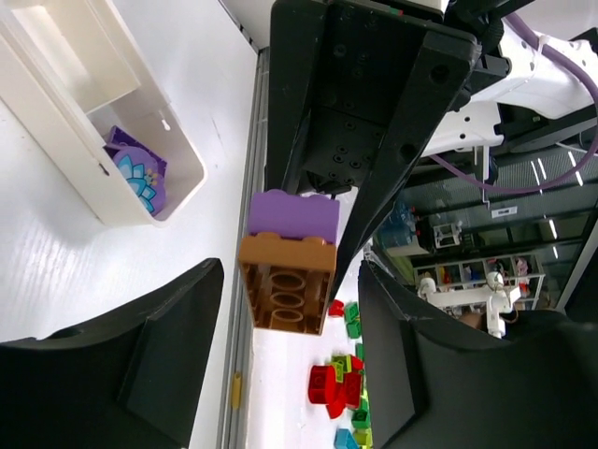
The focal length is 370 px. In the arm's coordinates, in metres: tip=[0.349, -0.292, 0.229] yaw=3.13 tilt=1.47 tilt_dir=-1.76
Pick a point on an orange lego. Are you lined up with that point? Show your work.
Orange lego: pixel (290, 273)
Spot straight below the gripper: (10, 322)
Gap right in the image ≈ -0.019 m, ignoring height (the point only appears right of the landing spot because of the viewpoint)
Gap up in the image ≈ -0.011 m, ignoring height (the point only appears above the landing spot because of the viewpoint)
Image right, in the arm's axes = (cos(yaw), sin(yaw)) = (cos(3.13), sin(3.13)) = (-1.000, 0.012)
Image up, in the arm's axes = (-sin(yaw), cos(yaw)) = (-0.012, -1.000)
Move = gap right × image right + gap up × image up = -0.019 × (-1.000, 0.012) + (-0.011) × (-0.012, -1.000) = (0.019, 0.011) m
Goal = tip + move = (0.349, -0.292) + (0.019, 0.011) = (0.368, -0.281) m
Distance to move = √(0.019² + 0.011²) = 0.022 m
Lined up (within 0.02 m)? 0.022 ≥ 0.02, so no
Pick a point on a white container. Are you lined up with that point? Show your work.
White container: pixel (76, 77)
Spot straight below the gripper: (10, 322)
Gap right in the image ≈ -0.023 m, ignoring height (the point only appears right of the landing spot because of the viewpoint)
Gap up in the image ≈ 0.206 m
Image right, in the arm's axes = (cos(yaw), sin(yaw)) = (cos(3.13), sin(3.13)) = (-1.000, 0.012)
Image up, in the arm's axes = (-sin(yaw), cos(yaw)) = (-0.012, -1.000)
Move = gap right × image right + gap up × image up = -0.023 × (-1.000, 0.012) + 0.206 × (-0.012, -1.000) = (0.021, -0.206) m
Goal = tip + move = (0.349, -0.292) + (0.021, -0.206) = (0.370, -0.498) m
Distance to move = √(0.021² + (-0.206)²) = 0.207 m
Lined up (within 0.02 m)? 0.207 ≥ 0.02, so no
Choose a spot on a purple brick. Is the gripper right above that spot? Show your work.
Purple brick: pixel (295, 217)
Spot straight below the gripper: (10, 322)
Gap right in the image ≈ -0.020 m, ignoring height (the point only appears right of the landing spot because of the viewpoint)
Gap up in the image ≈ 0.010 m
Image right, in the arm's axes = (cos(yaw), sin(yaw)) = (cos(3.13), sin(3.13)) = (-1.000, 0.012)
Image up, in the arm's axes = (-sin(yaw), cos(yaw)) = (-0.012, -1.000)
Move = gap right × image right + gap up × image up = -0.020 × (-1.000, 0.012) + 0.010 × (-0.012, -1.000) = (0.020, -0.010) m
Goal = tip + move = (0.349, -0.292) + (0.020, -0.010) = (0.369, -0.302) m
Distance to move = √(0.020² + (-0.010)²) = 0.022 m
Lined up (within 0.02 m)? 0.022 ≥ 0.02, so no
